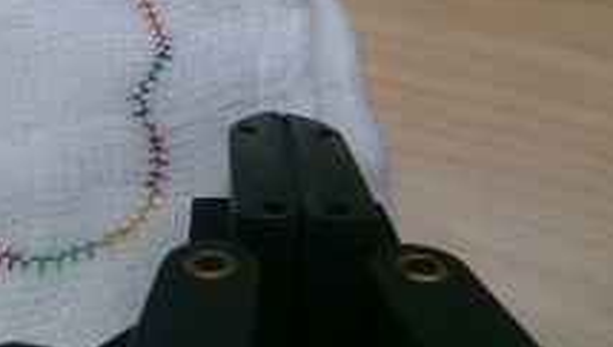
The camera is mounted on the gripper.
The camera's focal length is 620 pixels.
**Question:** The spot at pixel <491, 170> or the spot at pixel <67, 190>, farther from camera?
**Answer:** I think the spot at pixel <491, 170>.

**Question:** Is the spot at pixel <290, 314> more remote from the camera than the spot at pixel <577, 10>?
**Answer:** no

**Question:** Camera distance of the spot at pixel <330, 116>?
**Answer:** It's roughly 11.9 cm from the lens.

**Question:** Depth-wise, which is further back, the spot at pixel <391, 331> or the spot at pixel <465, 144>?
**Answer:** The spot at pixel <465, 144> sits farther back.

**Question:** The spot at pixel <465, 144> is how far from the spot at pixel <491, 170>?
**Answer:** I'd say 0.7 cm.

